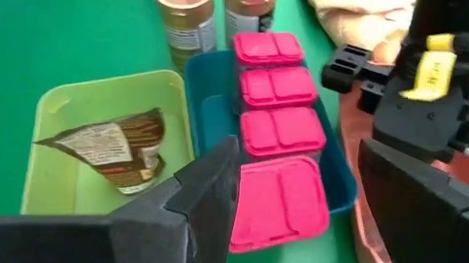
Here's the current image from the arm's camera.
Estimate how far from the lens the brown packet at pixel (116, 144) is. I need it in inches. Roughly is fine.
About 10 inches
With 4 inches more along my pointing direction, would I still be short of the blue bin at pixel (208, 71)?
Yes
Left or right of the gripper: the blue bin?
Left
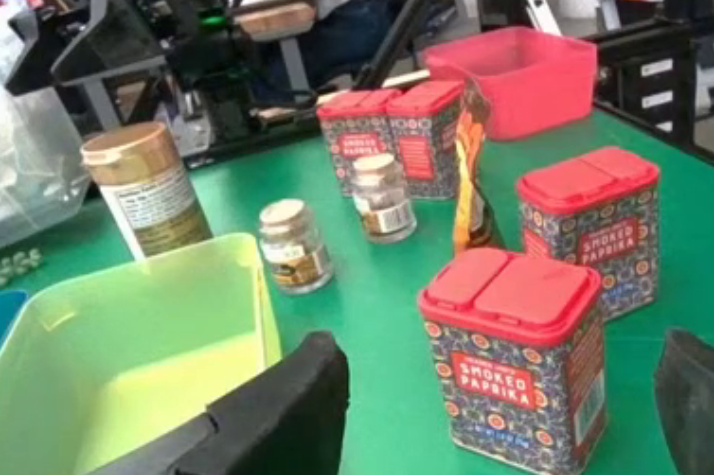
Estimate how far from the lens the light green bin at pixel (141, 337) is. I need it in inches. Roughly is fine.
About 14 inches
Left or right of the gripper: the light green bin?
Left
